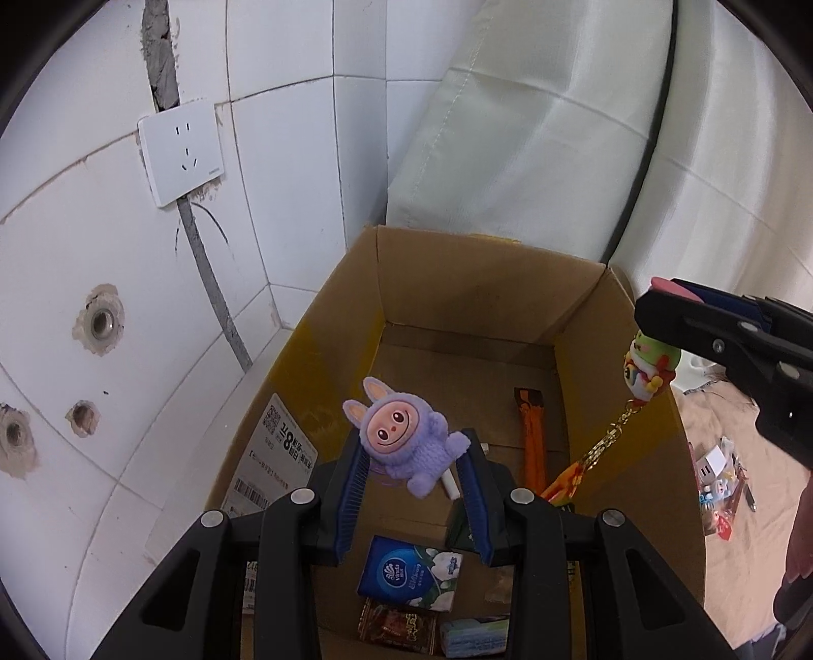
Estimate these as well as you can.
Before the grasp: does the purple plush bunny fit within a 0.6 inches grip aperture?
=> No.
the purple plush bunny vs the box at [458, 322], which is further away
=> The box.
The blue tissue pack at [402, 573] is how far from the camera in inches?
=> 7.7 inches.
